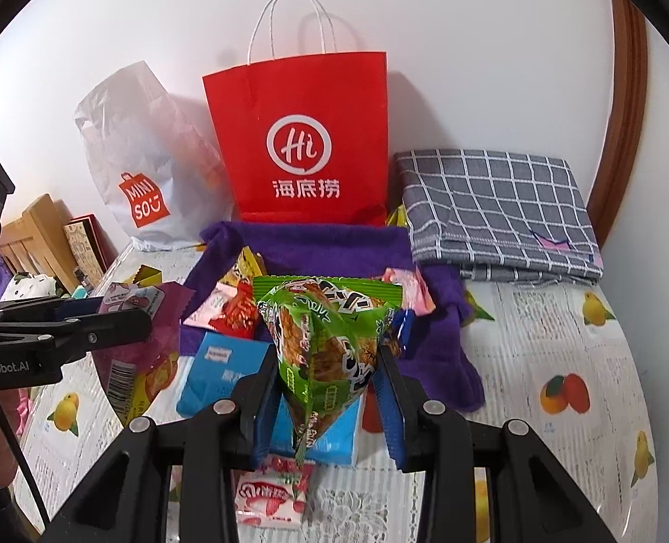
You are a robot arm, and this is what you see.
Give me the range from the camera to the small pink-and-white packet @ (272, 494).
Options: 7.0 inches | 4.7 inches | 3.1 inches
7.0 inches

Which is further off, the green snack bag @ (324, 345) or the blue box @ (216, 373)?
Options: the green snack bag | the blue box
the blue box

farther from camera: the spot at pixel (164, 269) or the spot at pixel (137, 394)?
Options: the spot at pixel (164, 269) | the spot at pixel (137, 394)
the spot at pixel (164, 269)

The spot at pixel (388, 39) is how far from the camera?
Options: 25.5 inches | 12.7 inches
12.7 inches

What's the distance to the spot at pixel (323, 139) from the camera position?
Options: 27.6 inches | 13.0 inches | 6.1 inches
13.0 inches

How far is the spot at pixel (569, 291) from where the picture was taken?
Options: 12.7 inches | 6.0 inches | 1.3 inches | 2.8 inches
12.7 inches

